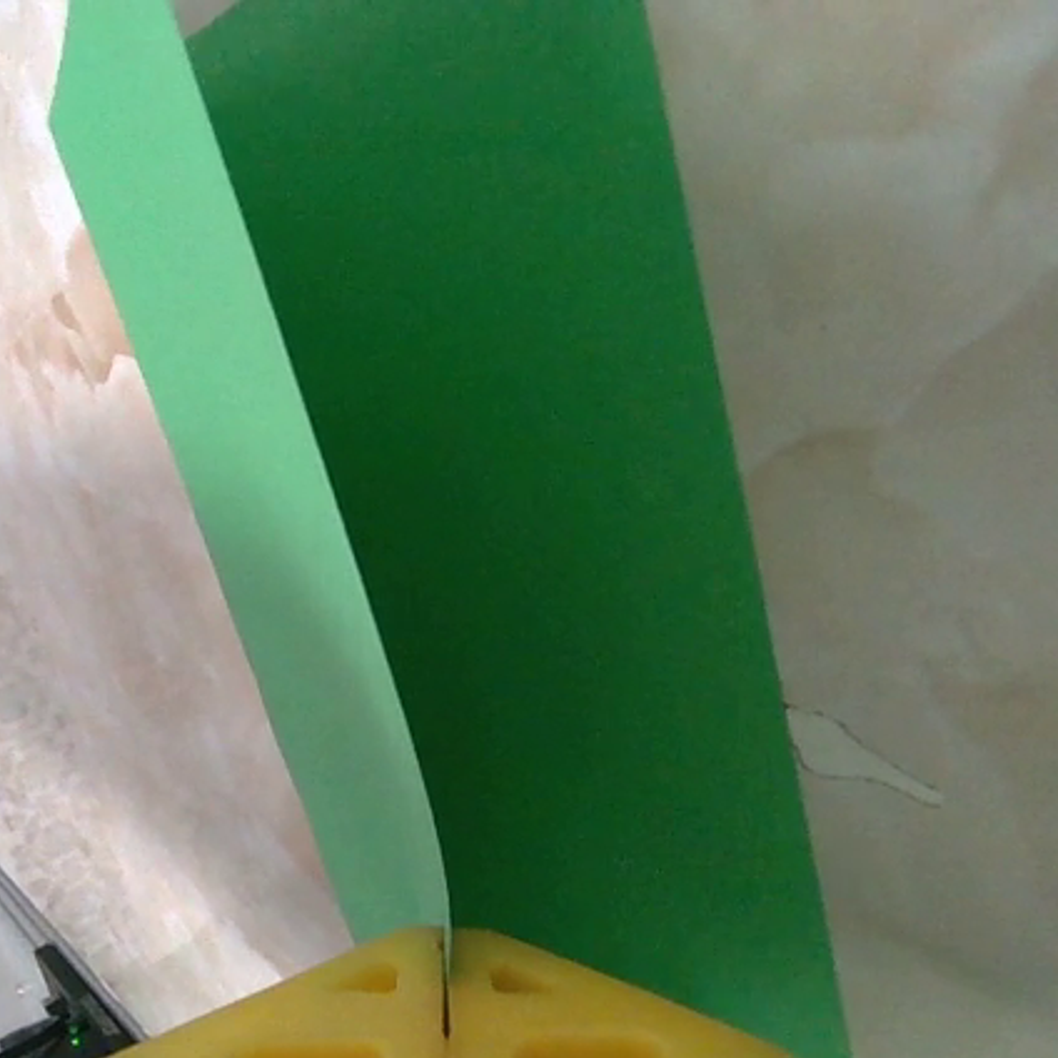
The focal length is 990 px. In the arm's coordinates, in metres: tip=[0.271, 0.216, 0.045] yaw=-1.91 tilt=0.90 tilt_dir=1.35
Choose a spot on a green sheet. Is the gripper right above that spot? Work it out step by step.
Green sheet: at (452, 173)
Spot straight below the gripper: (540, 912)
Gap right in the image ≈ -0.023 m
Gap up in the image ≈ 0.067 m
Image right, in the arm's axes = (cos(yaw), sin(yaw)) = (cos(-1.91), sin(-1.91)) = (-0.333, -0.943)
Image up, in the arm's axes = (-sin(yaw), cos(yaw)) = (0.943, -0.333)
Move = gap right × image right + gap up × image up = -0.023 × (-0.333, -0.943) + 0.067 × (0.943, -0.333) = (0.071, -0.001) m
Goal = tip + move = (0.271, 0.216) + (0.071, -0.001) = (0.342, 0.215) m
Distance to move = √(0.071² + (-0.001)²) = 0.071 m
Lined up (within 0.02 m)? 0.071 ≥ 0.02, so no
